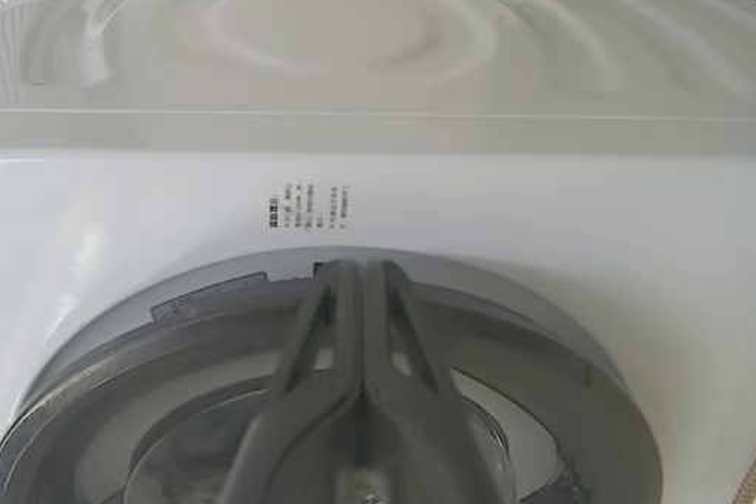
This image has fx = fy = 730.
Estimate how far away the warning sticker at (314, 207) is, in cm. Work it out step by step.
Real size ≈ 4.6 cm
Edge pixels: (267, 207), (351, 207)
Size in the image = 351 − 267 = 84 px
Distance from the camera = focal length × real size / size in the image = 730 × 4.6 / 84 = 40.0 cm
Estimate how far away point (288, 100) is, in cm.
44.3
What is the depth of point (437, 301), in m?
0.384
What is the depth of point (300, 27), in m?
0.553
